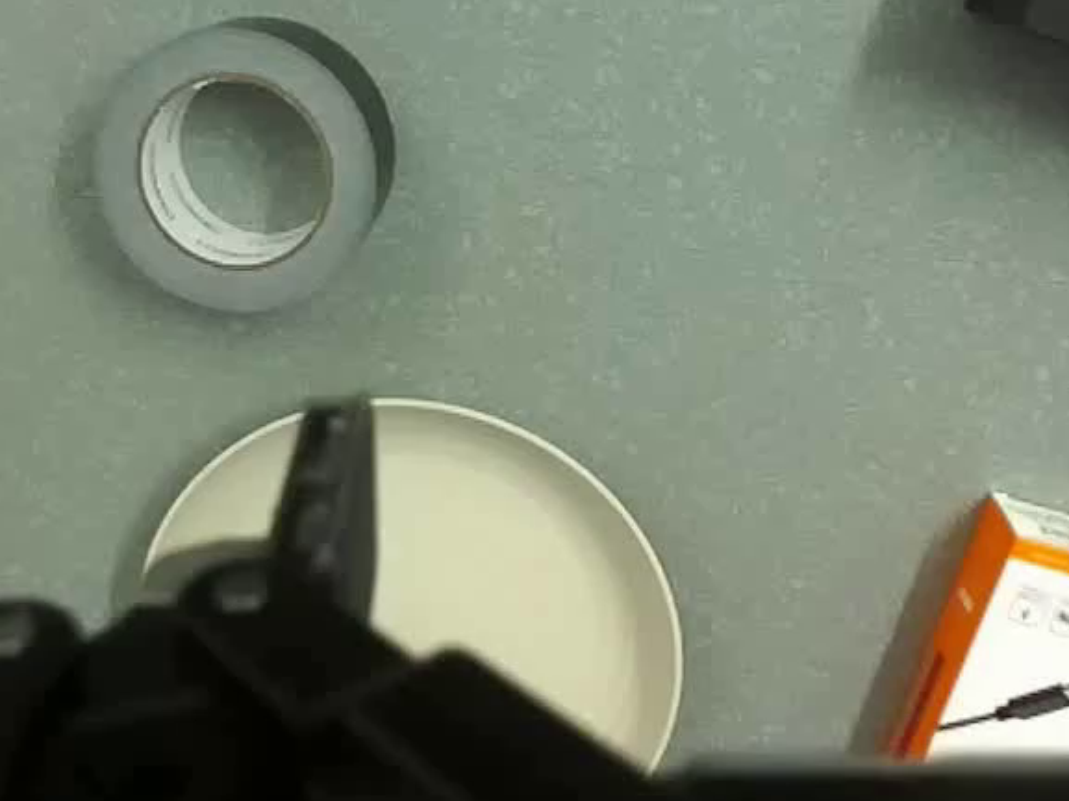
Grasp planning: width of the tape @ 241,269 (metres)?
0.116 m

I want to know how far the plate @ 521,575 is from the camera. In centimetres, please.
63.6 cm

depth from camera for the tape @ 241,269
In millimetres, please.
566 mm

